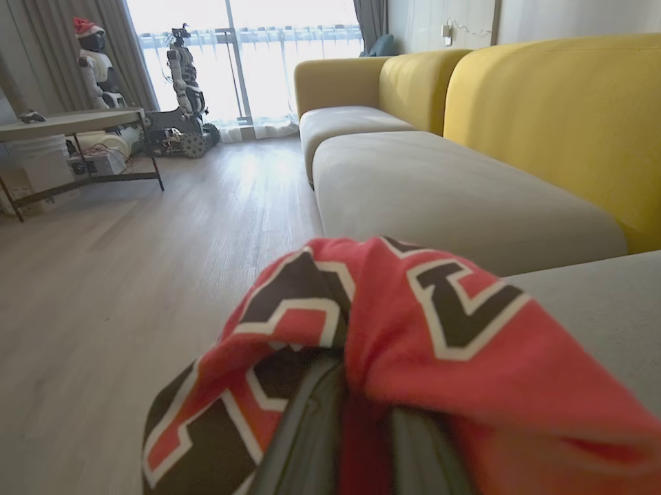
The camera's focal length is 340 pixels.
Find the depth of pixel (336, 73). The camera is 2.446m from pixel (336, 73).
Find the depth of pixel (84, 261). The camera is 1.400m from pixel (84, 261).
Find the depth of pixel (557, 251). The camera is 0.556m from pixel (557, 251).
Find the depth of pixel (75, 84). The camera is 2.869m from pixel (75, 84).
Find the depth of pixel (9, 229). The camera is 1.780m from pixel (9, 229).
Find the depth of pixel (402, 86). The camera is 1.864m from pixel (402, 86).
